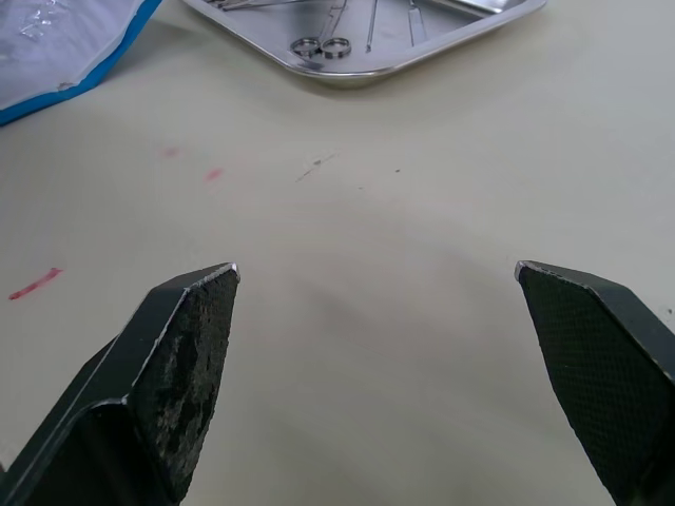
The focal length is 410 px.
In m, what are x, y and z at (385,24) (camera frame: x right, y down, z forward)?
(0.037, -0.169, 0.310)

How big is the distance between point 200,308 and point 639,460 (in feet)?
0.244

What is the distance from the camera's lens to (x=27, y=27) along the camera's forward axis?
0.983 ft

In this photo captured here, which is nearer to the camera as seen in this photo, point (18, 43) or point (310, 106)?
point (310, 106)

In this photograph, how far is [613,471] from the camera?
0.066 m

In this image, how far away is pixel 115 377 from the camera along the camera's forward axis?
0.184 ft

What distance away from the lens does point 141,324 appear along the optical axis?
64mm

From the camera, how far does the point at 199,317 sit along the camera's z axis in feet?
0.244

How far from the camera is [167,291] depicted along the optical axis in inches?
2.76

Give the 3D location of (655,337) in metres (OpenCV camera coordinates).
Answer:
(0.048, 0.014, 0.061)

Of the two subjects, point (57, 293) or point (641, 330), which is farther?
point (57, 293)

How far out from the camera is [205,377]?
75 mm

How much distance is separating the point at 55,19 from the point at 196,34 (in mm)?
101

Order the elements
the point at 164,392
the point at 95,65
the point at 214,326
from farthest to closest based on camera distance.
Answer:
the point at 95,65, the point at 214,326, the point at 164,392

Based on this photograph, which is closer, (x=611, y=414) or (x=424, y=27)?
(x=611, y=414)

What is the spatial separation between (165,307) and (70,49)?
30.3cm

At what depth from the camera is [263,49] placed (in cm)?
25.4

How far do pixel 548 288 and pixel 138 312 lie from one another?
0.258 feet

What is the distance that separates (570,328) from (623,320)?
14 millimetres

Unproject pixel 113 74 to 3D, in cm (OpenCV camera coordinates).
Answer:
(-14.9, -11.6, 27.2)

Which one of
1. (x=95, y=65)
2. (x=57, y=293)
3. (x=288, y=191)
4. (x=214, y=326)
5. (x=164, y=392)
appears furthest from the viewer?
(x=95, y=65)

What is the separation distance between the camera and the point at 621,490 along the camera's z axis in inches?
2.54
